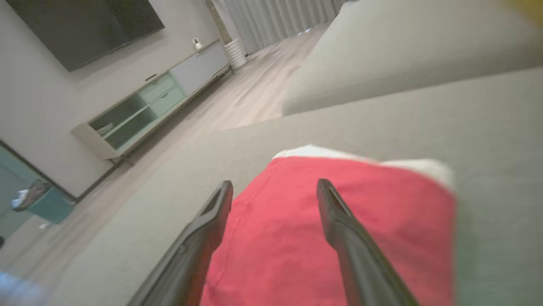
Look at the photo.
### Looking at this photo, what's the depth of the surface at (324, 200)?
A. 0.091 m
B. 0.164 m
A

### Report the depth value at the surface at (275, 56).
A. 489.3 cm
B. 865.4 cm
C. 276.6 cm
C

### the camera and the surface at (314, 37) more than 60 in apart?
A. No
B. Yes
B

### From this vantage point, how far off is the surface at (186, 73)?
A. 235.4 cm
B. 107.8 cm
A

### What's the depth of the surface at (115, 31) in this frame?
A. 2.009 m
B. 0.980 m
A

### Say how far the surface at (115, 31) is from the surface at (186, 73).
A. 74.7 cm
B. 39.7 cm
A

